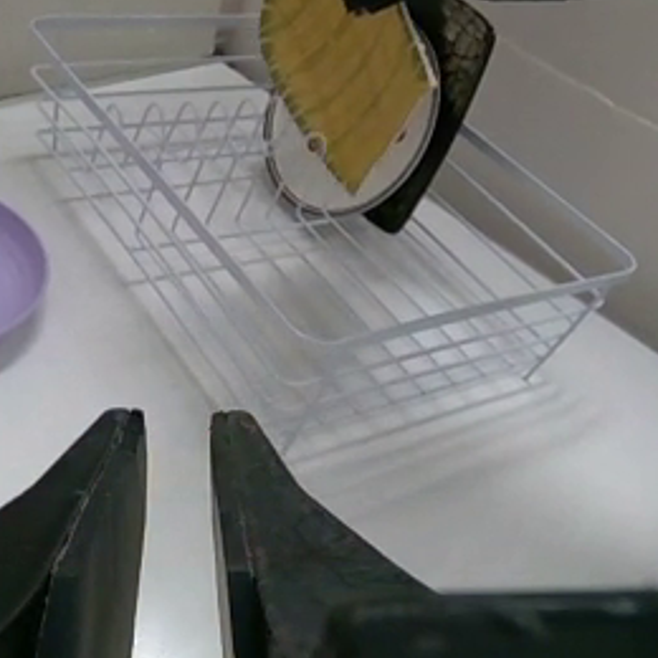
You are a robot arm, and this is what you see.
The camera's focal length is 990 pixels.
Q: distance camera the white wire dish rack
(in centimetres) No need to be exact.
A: 74 centimeters
